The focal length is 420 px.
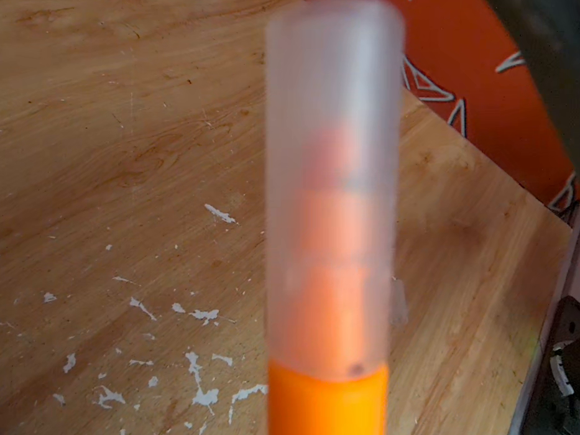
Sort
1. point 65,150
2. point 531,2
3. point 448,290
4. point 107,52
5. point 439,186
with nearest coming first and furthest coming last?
point 531,2 → point 65,150 → point 448,290 → point 107,52 → point 439,186

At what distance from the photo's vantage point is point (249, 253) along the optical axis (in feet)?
1.146

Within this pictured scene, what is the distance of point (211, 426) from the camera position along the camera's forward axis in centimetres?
26.1

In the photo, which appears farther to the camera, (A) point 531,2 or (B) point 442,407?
(B) point 442,407

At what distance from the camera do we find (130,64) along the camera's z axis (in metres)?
0.435

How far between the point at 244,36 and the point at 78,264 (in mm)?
349

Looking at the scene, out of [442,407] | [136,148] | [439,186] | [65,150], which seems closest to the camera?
[442,407]

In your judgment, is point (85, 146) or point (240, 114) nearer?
point (85, 146)

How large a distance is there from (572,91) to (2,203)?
13.44 inches

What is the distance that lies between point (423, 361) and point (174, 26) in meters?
0.428

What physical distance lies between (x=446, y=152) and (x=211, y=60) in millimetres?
308

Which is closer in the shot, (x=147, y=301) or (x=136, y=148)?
(x=147, y=301)

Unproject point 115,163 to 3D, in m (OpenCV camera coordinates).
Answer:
(-0.142, -0.040, 0.358)

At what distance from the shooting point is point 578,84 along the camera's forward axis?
0.069 m

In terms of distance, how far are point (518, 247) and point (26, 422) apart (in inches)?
19.21

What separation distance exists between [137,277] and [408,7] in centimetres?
55.3

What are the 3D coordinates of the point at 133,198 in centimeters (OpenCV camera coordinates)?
(-12.3, -1.3, 34.3)

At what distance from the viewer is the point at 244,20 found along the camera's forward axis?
0.559m

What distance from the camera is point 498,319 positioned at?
400 millimetres

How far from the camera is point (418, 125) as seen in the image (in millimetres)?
557

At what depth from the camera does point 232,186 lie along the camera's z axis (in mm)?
386

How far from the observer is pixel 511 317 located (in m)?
0.407

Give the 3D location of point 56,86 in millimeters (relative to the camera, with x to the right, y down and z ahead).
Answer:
(-202, -105, 386)
